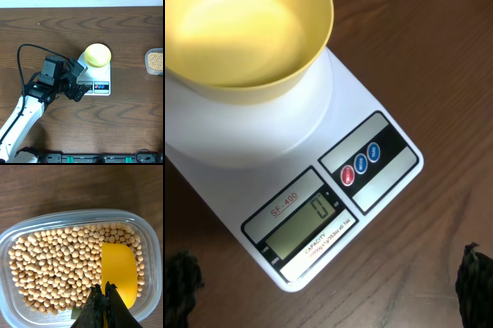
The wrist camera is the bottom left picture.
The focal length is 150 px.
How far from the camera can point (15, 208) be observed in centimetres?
20.9

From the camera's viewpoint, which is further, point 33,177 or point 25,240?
point 33,177

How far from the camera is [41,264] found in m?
0.159

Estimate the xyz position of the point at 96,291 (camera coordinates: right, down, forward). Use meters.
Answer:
(0.009, 0.026, 0.085)

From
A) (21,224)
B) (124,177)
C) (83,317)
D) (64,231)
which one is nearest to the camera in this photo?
(83,317)

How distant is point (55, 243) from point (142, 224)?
0.295 ft

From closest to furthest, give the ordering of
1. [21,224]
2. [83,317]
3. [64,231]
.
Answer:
[83,317] < [21,224] < [64,231]

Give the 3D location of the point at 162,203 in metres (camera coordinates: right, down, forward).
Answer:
(0.114, -0.060, 0.194)

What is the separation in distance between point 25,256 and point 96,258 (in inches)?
2.85

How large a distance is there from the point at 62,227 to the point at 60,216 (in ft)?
0.054

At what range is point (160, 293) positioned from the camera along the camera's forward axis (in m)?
0.139

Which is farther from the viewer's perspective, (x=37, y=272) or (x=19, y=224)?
(x=37, y=272)

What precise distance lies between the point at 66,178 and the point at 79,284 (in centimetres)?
13.8

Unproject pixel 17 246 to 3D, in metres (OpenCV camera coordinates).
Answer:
(-0.062, 0.000, 0.152)

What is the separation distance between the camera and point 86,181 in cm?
19.7

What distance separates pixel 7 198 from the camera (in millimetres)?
207

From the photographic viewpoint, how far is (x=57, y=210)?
0.674ft

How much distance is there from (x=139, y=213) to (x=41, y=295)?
16.3 centimetres

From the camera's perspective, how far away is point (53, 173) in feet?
0.651

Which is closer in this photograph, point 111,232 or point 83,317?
point 83,317

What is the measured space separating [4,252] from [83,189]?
0.402 feet

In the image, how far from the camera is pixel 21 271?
0.531ft

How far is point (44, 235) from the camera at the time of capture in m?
0.156
